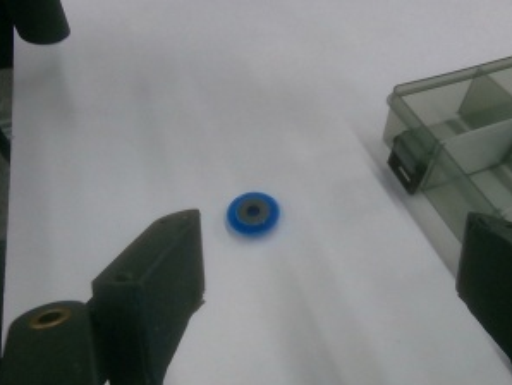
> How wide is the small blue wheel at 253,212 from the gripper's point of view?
1 inch
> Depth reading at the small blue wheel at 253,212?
8 inches
